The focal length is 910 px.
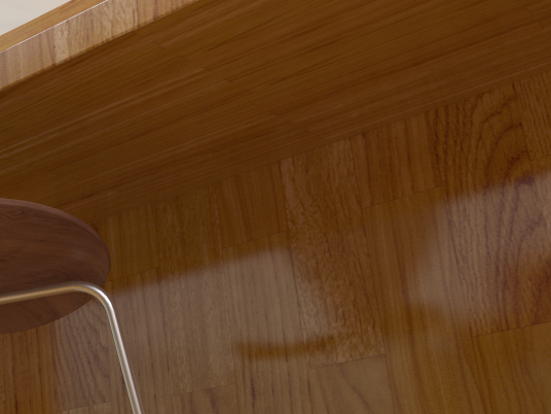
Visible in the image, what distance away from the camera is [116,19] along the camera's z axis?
0.92m

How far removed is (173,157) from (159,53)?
32 cm

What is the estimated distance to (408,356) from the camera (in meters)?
1.17

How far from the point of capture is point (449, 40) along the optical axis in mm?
1018

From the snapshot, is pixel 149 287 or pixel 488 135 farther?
pixel 149 287

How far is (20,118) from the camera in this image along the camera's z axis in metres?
1.07

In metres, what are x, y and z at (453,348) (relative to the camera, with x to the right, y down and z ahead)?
(0.22, 0.17, 1.14)

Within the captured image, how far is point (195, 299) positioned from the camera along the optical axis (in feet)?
4.48

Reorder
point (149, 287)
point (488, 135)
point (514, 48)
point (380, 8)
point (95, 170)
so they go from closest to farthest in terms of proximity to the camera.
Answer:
point (380, 8) < point (514, 48) < point (488, 135) < point (95, 170) < point (149, 287)

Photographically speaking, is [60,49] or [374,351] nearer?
[60,49]

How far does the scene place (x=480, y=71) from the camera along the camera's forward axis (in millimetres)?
1110

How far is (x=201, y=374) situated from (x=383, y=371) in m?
0.29

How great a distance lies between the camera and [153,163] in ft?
4.18

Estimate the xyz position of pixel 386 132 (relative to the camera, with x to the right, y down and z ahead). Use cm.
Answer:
(15, -10, 124)

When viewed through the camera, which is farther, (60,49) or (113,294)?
(113,294)

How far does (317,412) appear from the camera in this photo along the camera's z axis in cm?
122

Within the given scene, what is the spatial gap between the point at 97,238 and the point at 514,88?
1.83 ft

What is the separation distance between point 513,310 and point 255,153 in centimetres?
41

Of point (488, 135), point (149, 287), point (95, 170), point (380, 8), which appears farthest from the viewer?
point (149, 287)

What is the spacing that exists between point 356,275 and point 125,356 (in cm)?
37

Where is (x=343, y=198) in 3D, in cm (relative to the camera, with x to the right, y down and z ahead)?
(9, -1, 126)

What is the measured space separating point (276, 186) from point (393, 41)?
38cm

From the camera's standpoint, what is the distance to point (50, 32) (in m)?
0.97
